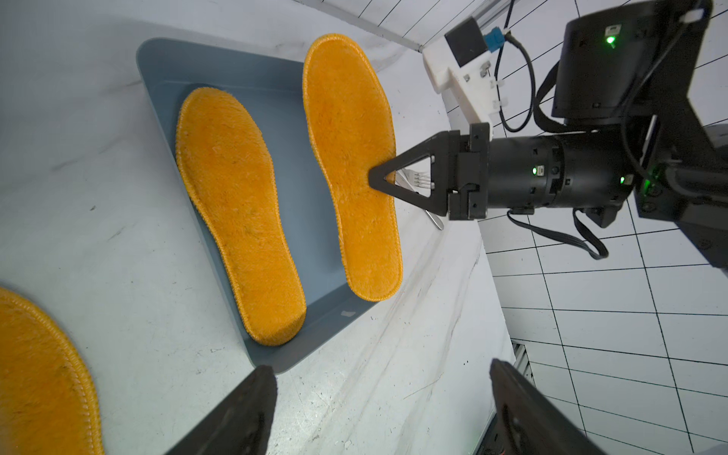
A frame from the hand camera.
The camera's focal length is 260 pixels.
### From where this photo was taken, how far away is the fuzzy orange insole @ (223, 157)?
22.7 cm.

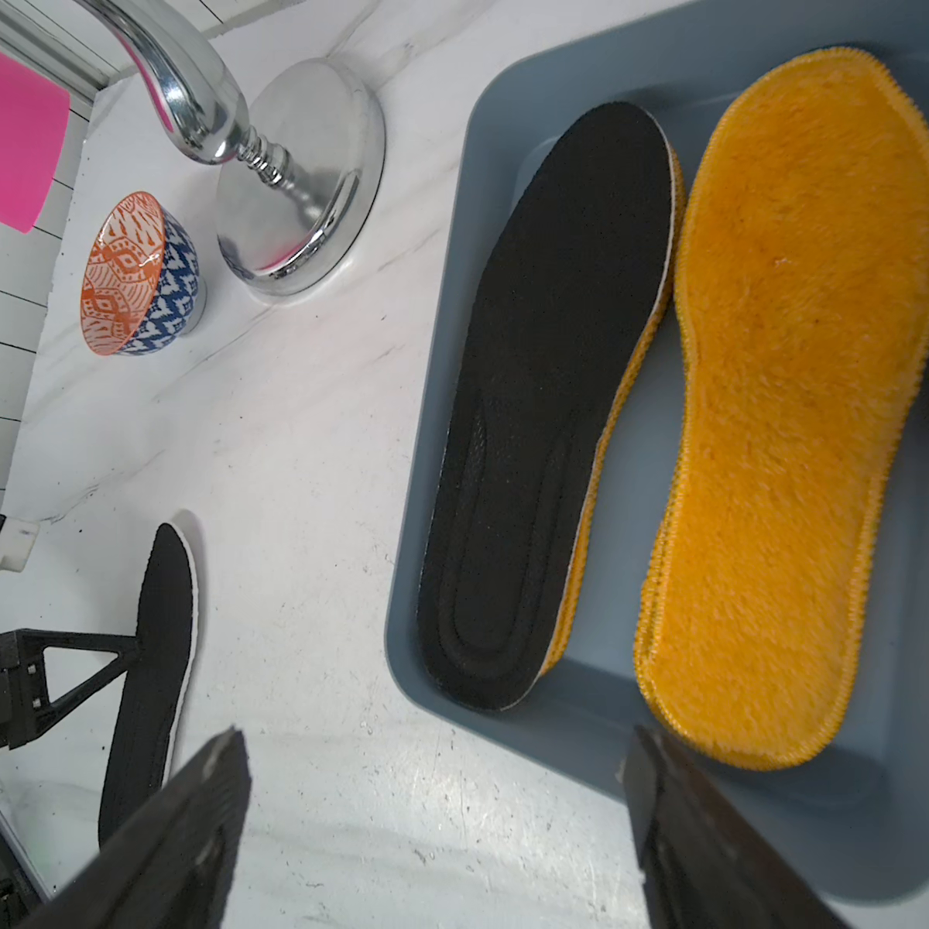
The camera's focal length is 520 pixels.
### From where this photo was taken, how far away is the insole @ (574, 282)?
22.1 cm.

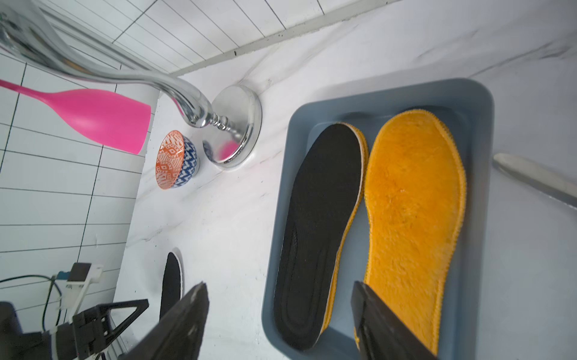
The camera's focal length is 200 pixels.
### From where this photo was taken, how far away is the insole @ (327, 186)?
23.2 cm.

